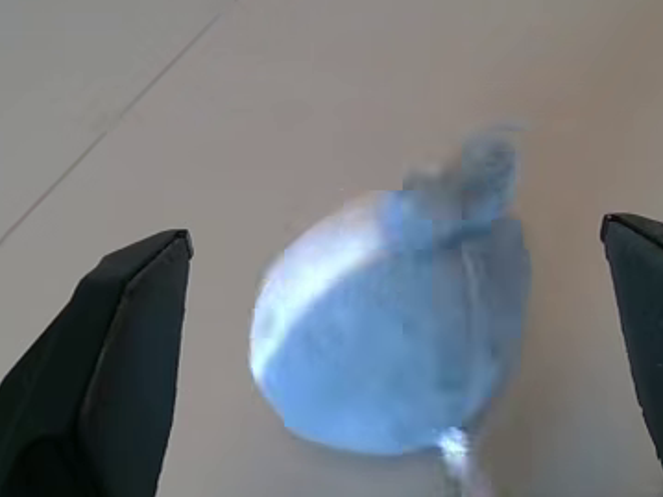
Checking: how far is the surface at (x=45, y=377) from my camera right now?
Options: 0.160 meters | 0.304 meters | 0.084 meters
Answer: 0.084 meters
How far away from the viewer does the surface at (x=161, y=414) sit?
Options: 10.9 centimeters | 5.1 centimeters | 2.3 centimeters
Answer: 10.9 centimeters
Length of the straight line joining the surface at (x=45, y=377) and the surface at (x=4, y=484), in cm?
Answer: 1.5 centimeters
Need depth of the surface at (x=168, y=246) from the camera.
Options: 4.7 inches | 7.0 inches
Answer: 4.7 inches
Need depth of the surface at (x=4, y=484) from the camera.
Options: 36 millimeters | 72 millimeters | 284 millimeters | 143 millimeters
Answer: 72 millimeters
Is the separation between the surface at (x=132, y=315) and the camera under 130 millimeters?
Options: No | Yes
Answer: Yes
